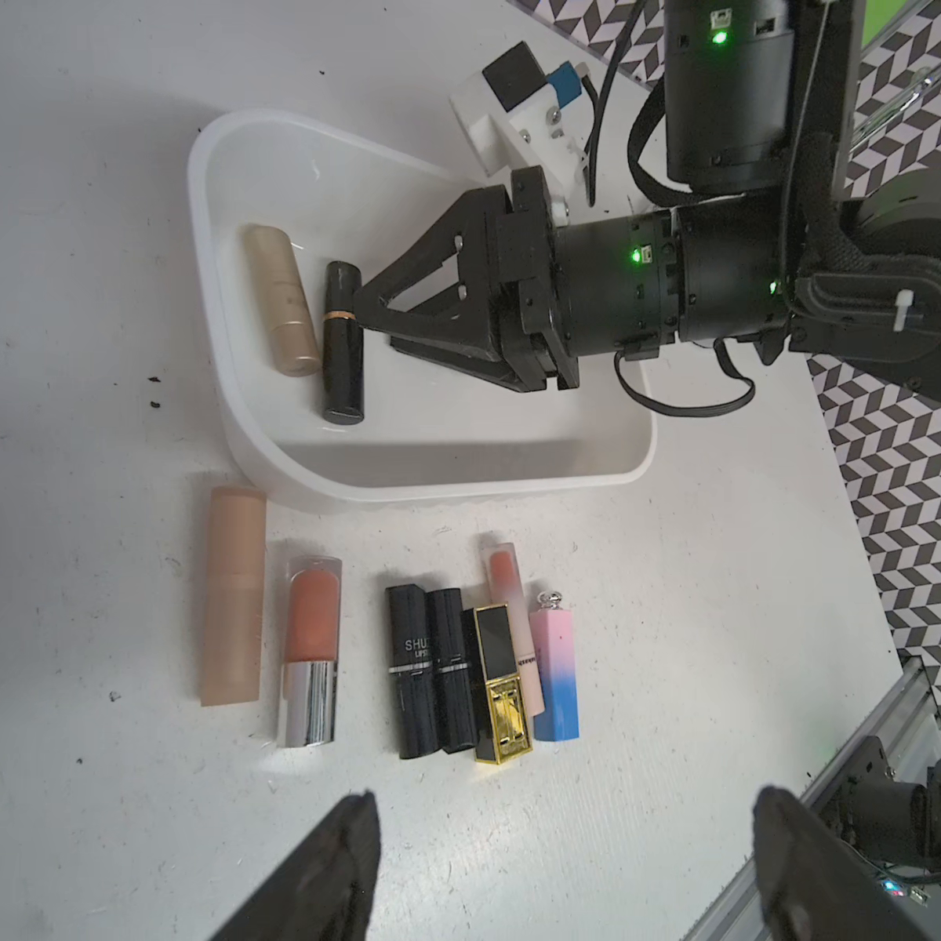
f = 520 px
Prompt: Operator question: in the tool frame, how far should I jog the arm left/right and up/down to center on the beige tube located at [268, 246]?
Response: left 142mm; up 78mm

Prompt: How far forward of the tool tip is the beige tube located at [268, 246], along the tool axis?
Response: 238mm

